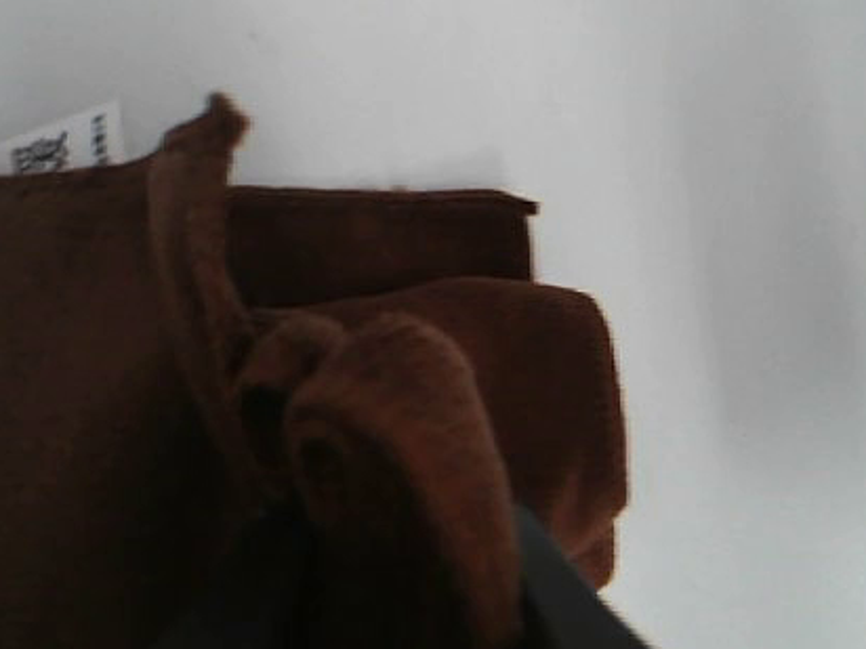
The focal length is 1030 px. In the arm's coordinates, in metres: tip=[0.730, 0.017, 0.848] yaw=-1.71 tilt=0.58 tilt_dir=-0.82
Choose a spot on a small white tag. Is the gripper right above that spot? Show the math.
Small white tag: pixel (83, 141)
Where the gripper would land: (171, 481)
Offset right in the image ≈ -0.022 m
Offset up in the image ≈ 0.075 m
Image right, in the arm's axes = (cos(yaw), sin(yaw)) = (cos(-1.71), sin(-1.71)) = (-0.139, -0.990)
Image up, in the arm's axes = (-sin(yaw), cos(yaw)) = (0.990, -0.139)
Move = offset right × image right + offset up × image up = -0.022 × (-0.139, -0.990) + 0.075 × (0.990, -0.139) = (0.077, 0.011) m
New position = tip + move = (0.730, 0.017) + (0.077, 0.011) = (0.807, 0.028) m
Length of the move = √(0.077² + 0.011²) = 0.078 m
Lined up (within 0.02 m)? 0.078 ≥ 0.02, so no
